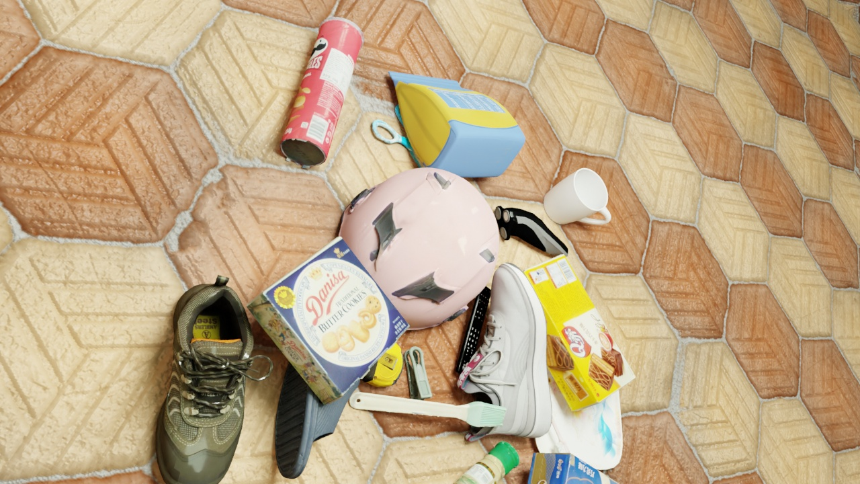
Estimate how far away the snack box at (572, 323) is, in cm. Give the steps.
Edges: (530, 267), (605, 398)
True size parallel to the image plane ~ 24.2 cm
Size in the image = sqrt((605 - 530)**2 + (398 - 267)**2) = 151 px
Focal length ~ 620 px
Distance from the camera = focal length * true size / size in the image = 620 * 24.2 / 151 = 99.4 cm
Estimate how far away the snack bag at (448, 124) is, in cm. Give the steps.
Edges: (372, 122), (508, 166)
True size parallel to the image plane ~ 23.4 cm
Size in the image = sqrt((508 - 372)**2 + (166 - 122)**2) = 143 px
Distance from the camera = focal length * true size / size in the image = 620 * 23.4 / 143 = 101.5 cm
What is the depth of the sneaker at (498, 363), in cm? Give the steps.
Edges: (502, 264), (513, 435)
True size parallel to the image plane ~ 24.9 cm
Size in the image = sqrt((513 - 502)**2 + (435 - 264)**2) = 171 px
Distance from the camera = focal length * true size / size in the image = 620 * 24.9 / 171 = 90.3 cm
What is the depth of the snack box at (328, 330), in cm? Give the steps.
Edges: (291, 271), (368, 371)
True size parallel to the image plane ~ 14.8 cm
Size in the image = sqrt((368 - 291)**2 + (371 - 271)**2) = 126 px
Distance from the camera = focal length * true size / size in the image = 620 * 14.8 / 126 = 72.8 cm
